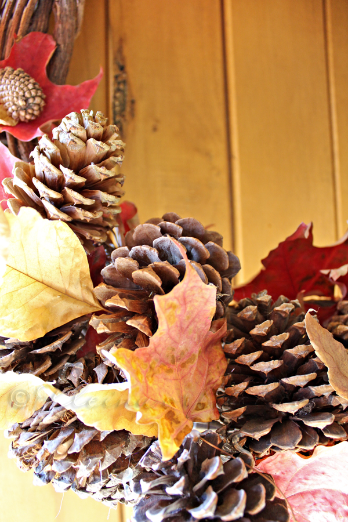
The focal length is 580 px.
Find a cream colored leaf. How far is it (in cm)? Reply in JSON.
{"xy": [105, 409], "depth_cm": 27.5}
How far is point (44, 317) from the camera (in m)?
0.30
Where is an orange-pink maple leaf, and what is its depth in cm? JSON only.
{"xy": [177, 363], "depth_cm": 28.4}
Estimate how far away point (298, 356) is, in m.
0.31
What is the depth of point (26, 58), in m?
0.38
